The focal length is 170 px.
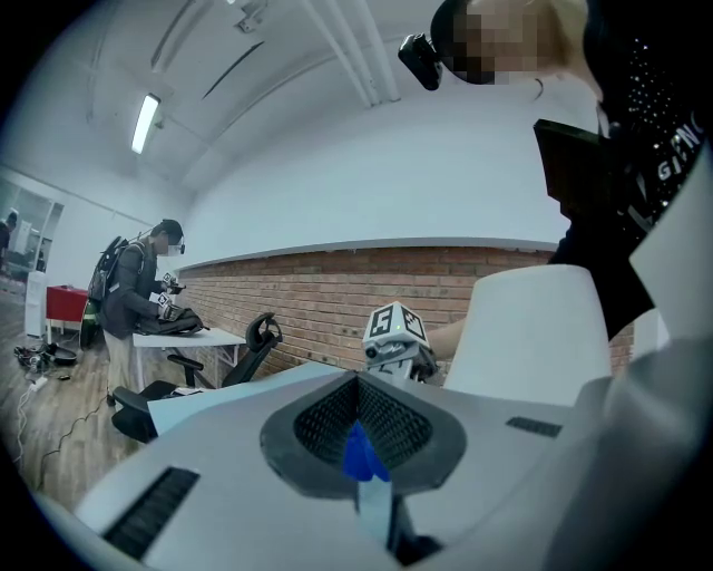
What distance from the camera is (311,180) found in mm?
1078

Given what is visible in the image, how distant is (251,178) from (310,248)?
1.349 m

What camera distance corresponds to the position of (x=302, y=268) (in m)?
1.131

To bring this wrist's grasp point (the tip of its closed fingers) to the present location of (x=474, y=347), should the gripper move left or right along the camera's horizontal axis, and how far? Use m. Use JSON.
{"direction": "right", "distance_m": 0.108}

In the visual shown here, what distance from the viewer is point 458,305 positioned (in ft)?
2.431

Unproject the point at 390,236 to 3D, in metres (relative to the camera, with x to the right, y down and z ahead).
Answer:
(0.170, -0.245, 0.787)

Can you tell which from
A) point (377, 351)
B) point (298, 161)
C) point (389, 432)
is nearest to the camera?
point (389, 432)

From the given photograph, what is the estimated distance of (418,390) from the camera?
0.263 feet

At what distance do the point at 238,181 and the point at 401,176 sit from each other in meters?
1.961

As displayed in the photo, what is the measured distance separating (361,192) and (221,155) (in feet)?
8.836

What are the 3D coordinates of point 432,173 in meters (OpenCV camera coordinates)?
(0.417, -0.616, 0.758)

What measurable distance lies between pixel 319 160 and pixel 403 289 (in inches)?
45.38

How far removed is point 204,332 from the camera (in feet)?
3.747

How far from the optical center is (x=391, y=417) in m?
0.073

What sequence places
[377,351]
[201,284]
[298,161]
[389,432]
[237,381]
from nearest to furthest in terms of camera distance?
[389,432], [377,351], [237,381], [298,161], [201,284]

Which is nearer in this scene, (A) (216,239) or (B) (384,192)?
(B) (384,192)

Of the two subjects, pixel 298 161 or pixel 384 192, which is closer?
pixel 384 192

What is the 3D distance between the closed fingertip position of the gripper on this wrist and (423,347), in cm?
17.2

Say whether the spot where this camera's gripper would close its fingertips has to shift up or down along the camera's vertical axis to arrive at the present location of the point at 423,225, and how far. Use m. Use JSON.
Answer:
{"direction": "up", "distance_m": 0.344}

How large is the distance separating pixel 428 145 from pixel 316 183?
30.26 inches

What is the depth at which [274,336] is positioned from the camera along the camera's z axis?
84.4 centimetres

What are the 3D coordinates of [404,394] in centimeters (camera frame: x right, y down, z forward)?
(2.6, 5.5, 7.7)

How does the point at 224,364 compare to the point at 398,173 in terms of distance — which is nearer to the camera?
the point at 398,173

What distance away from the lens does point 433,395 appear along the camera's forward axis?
7.3cm

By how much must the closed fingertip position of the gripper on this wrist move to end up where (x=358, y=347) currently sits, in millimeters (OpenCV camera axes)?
(7, 276, 780)

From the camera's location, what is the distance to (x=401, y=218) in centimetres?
78.2

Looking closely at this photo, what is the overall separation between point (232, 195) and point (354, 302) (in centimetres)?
197.4
